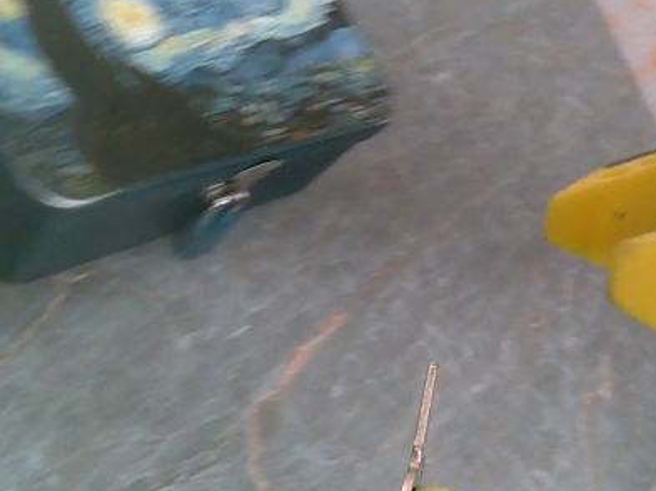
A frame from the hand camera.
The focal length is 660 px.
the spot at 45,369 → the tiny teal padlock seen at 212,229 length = 8.6 centimetres.
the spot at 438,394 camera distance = 35.5 centimetres.
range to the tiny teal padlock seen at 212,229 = 29.1 centimetres.
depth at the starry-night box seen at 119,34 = 23.6 centimetres.
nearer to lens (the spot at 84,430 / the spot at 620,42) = The spot at 84,430.
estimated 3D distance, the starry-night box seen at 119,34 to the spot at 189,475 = 16.6 centimetres.
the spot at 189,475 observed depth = 26.2 centimetres.
